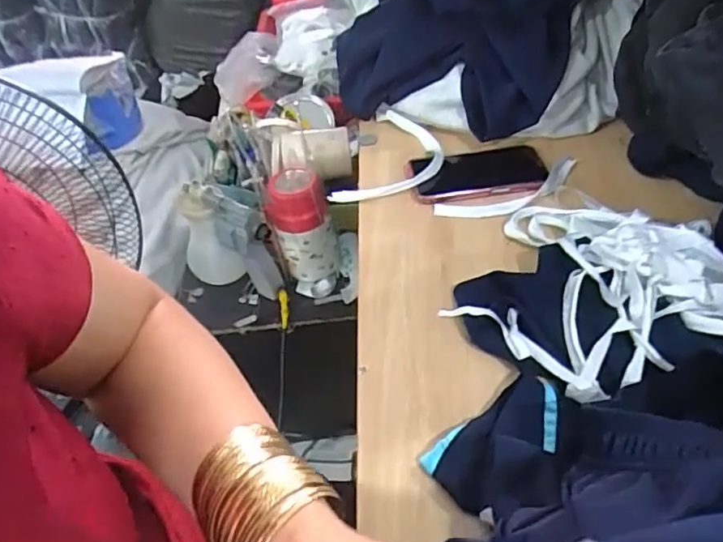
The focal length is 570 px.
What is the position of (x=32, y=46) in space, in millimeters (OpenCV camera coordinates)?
(-1263, -868, 2279)

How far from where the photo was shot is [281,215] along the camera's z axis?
95.2 centimetres

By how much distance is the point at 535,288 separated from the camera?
52.1 cm

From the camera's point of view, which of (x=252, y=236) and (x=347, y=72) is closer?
(x=347, y=72)

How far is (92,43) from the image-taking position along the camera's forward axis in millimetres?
2279

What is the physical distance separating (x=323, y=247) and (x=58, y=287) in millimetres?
747

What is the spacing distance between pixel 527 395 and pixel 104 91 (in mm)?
1267

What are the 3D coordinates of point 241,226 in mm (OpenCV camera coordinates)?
(-187, -72, 921)

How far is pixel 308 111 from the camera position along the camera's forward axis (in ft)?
3.876

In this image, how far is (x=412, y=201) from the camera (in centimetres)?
65.6

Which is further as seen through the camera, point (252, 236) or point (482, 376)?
point (252, 236)

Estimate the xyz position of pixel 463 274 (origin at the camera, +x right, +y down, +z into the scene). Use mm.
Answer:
(104, 3, 576)

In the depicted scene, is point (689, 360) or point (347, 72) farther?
point (347, 72)

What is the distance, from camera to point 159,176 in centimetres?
152.8

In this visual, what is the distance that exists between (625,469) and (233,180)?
2.950 feet

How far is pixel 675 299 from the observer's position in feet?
1.602

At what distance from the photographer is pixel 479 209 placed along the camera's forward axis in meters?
0.641

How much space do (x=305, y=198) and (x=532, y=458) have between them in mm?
607

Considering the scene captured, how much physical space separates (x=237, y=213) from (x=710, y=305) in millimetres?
682

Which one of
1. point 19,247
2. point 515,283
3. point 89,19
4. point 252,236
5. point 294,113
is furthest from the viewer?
point 89,19

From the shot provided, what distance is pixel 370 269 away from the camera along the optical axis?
59.0 centimetres

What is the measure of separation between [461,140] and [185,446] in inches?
21.53

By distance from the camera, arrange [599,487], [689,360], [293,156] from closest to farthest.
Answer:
[599,487]
[689,360]
[293,156]
